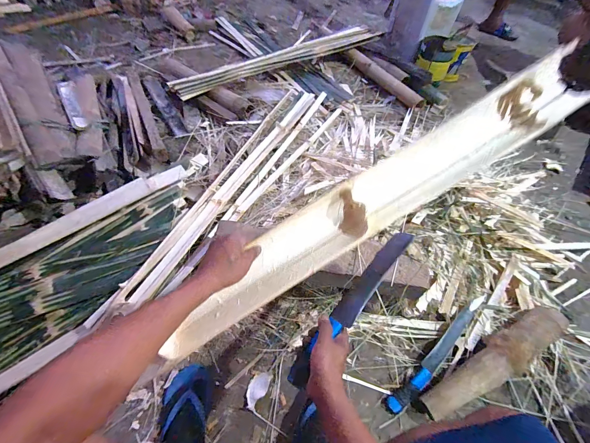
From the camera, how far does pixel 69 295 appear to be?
794 millimetres

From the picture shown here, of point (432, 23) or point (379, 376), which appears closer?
point (379, 376)

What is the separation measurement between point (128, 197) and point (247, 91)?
0.785 metres

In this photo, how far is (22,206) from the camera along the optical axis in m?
0.915

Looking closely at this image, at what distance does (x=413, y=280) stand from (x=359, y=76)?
1.317m

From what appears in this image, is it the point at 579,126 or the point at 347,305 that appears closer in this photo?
the point at 347,305

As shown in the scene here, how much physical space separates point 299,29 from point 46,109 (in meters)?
1.725

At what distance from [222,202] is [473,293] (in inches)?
32.55

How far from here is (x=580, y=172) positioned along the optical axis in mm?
1223

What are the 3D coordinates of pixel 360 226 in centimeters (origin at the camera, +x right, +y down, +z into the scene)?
(12.3, 0.9, 53.1)

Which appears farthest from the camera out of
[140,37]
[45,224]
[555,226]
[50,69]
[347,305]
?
[140,37]

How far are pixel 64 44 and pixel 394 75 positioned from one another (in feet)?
6.536

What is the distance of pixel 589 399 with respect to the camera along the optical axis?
0.689 meters

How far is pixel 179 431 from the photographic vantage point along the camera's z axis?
2.157 ft

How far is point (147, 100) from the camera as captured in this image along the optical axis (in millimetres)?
1355

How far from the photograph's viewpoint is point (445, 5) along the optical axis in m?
1.508

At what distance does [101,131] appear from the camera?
3.510 ft

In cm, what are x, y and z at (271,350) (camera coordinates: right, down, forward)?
(-6.1, 34.6, 77.3)

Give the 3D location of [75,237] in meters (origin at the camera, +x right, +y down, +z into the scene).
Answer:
(-0.647, 0.047, 0.862)

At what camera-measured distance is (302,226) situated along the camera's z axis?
545mm

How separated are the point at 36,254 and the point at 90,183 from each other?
0.295m

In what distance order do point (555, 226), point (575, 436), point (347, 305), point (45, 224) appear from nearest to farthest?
point (347, 305), point (575, 436), point (45, 224), point (555, 226)

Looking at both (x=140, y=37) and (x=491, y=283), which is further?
(x=140, y=37)
